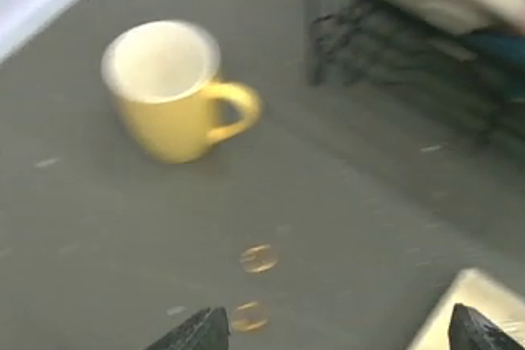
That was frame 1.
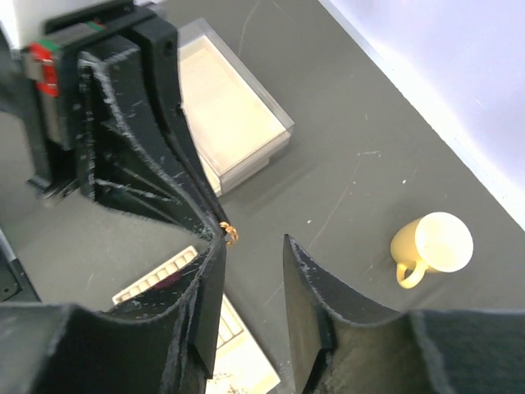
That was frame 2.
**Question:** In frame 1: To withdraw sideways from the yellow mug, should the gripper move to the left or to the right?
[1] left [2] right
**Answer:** 2

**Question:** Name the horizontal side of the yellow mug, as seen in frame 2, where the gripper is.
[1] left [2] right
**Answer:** 1

